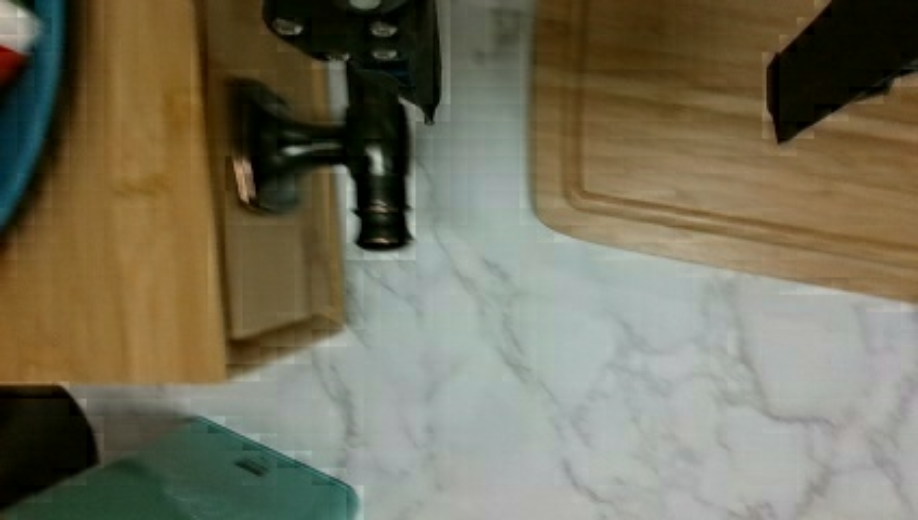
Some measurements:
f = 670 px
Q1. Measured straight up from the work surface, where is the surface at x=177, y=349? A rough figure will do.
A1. Approximately 13 centimetres.

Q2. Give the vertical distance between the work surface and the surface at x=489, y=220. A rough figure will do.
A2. Approximately 0 centimetres.

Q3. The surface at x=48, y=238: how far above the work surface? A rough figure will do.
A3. Approximately 13 centimetres.

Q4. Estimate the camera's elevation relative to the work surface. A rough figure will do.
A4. Approximately 35 centimetres.

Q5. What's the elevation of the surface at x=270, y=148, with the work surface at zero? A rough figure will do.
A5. Approximately 10 centimetres.

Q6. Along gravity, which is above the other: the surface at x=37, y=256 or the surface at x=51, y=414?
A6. The surface at x=37, y=256.

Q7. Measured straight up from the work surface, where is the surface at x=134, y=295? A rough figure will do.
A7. Approximately 13 centimetres.

